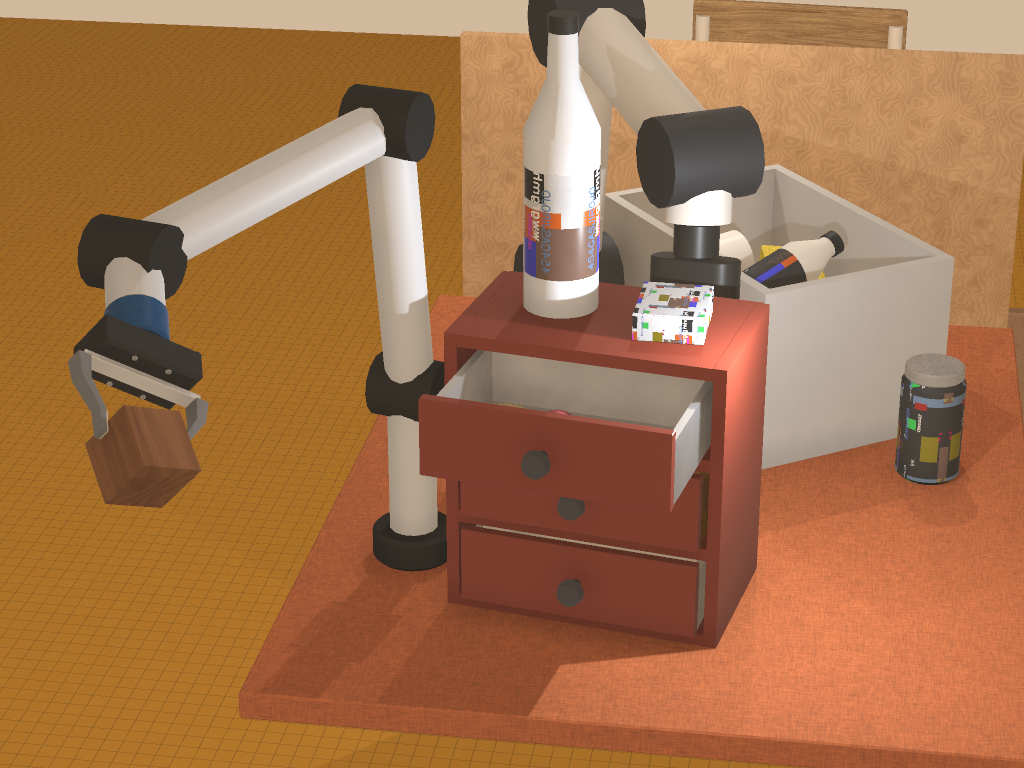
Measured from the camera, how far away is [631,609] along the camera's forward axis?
7.465ft

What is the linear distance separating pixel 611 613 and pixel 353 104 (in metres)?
0.57

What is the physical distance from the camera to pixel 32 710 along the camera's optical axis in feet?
12.15

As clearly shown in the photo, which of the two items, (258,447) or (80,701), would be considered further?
(258,447)

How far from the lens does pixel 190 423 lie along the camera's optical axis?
1.96 m

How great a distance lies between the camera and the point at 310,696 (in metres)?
2.19

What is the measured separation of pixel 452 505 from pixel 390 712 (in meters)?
0.24

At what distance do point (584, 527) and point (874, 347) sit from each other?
1.839ft

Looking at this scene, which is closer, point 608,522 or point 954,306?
point 608,522

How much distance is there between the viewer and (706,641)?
2.27m

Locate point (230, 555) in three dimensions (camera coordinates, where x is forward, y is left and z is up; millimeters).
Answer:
(4183, 518, -316)

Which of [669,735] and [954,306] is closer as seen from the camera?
[669,735]

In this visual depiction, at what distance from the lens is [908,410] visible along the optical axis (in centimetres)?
257.8

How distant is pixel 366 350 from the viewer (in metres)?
5.05

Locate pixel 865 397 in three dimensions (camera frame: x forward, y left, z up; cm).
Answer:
(267.4, -41.6, -1.6)

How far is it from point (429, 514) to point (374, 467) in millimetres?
245

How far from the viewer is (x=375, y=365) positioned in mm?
2362
